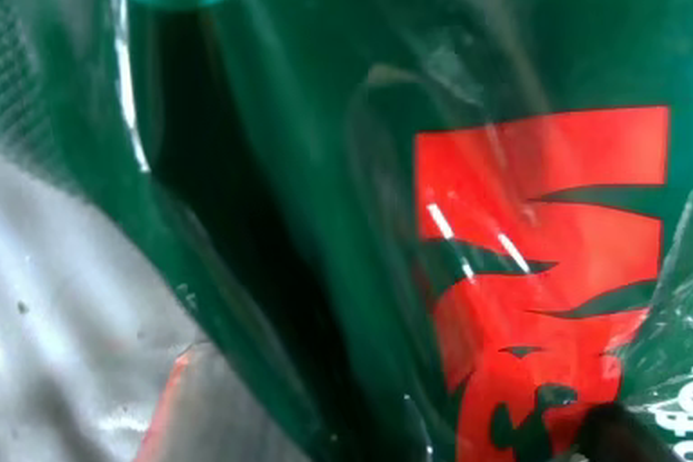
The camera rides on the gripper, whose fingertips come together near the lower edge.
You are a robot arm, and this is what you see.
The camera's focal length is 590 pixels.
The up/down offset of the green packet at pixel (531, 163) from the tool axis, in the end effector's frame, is 4.7 cm up.
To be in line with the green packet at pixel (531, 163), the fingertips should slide 1.5 cm right.
